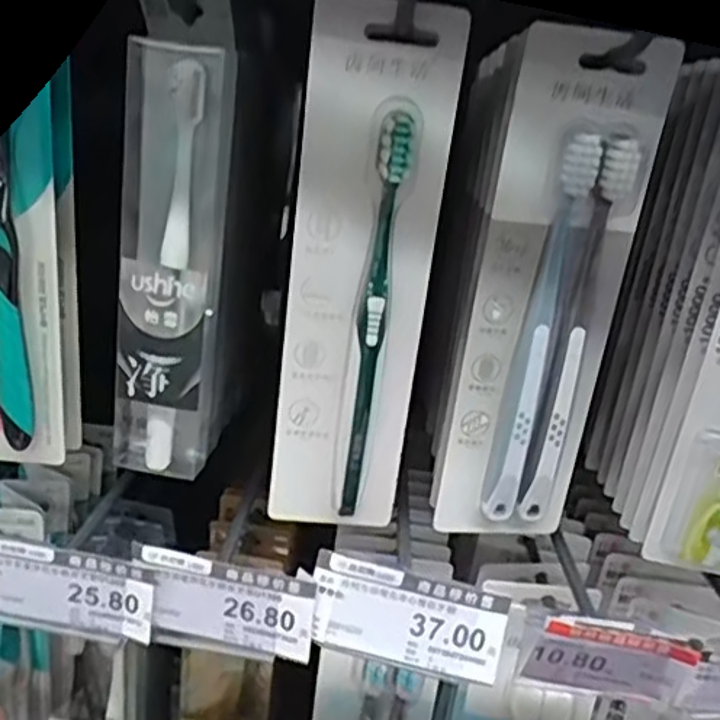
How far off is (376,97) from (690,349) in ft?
0.63

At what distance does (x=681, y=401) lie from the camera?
397 mm

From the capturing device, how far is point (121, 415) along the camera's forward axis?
384mm

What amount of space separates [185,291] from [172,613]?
0.479 ft

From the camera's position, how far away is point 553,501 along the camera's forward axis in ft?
1.35

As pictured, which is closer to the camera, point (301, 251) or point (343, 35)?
point (343, 35)

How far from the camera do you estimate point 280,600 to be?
35.3cm

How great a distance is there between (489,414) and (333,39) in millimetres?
184

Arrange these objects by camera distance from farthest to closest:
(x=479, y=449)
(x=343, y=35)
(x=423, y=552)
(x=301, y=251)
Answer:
(x=423, y=552), (x=479, y=449), (x=301, y=251), (x=343, y=35)

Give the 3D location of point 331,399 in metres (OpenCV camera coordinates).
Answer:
(-0.014, 0.019, 0.384)

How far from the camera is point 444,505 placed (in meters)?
0.41

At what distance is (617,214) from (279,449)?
0.19 meters

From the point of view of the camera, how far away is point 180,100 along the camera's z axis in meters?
0.34

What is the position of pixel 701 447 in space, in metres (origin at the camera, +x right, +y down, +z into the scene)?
(0.157, 0.041, 0.376)

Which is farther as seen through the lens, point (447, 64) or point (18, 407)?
point (18, 407)

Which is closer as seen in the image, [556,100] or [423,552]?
[556,100]

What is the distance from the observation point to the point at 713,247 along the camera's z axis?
388 mm

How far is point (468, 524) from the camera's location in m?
0.42

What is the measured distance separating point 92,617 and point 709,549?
287mm

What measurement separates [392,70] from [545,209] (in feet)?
0.30

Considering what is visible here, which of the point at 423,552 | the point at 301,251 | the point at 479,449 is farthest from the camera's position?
the point at 423,552

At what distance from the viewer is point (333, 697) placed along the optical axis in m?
0.46

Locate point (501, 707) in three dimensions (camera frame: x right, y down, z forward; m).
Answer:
(0.078, 0.191, 0.441)
